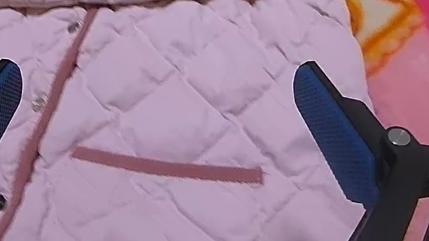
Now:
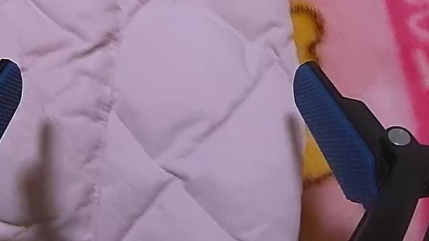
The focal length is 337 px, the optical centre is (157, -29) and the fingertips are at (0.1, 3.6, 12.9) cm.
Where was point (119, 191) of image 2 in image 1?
out of view
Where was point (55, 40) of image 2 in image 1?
out of view
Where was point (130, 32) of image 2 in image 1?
[268, 235]
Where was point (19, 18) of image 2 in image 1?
[171, 228]
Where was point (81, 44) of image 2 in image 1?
out of view
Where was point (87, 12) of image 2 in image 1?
[235, 227]
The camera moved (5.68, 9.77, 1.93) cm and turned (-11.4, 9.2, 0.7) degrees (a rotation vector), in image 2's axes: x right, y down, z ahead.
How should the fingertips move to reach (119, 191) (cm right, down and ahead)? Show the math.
Match in image 1: out of view, so can't triangulate
Depth ≈ 11.5 cm
Right of the camera ≈ -1.6 cm
Down from the camera ≈ 9.0 cm
Offset = (right, down, depth) - fingertips = (-1.6, 9.0, 11.5) - (0.1, 3.6, 12.9) = (-1.7, 5.4, -1.4) cm
Would closing now pinch that exact spot? no
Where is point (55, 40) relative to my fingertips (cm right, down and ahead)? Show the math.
Match in image 1: out of view, so can't triangulate
Depth ≈ 16.2 cm
Right of the camera ≈ -5.2 cm
Down from the camera ≈ 3.5 cm
Offset = (right, down, depth) - fingertips = (-5.2, 3.5, 16.2) - (0.1, 3.6, 12.9) = (-5.3, -0.1, 3.3) cm
Would closing now pinch that exact spot? no
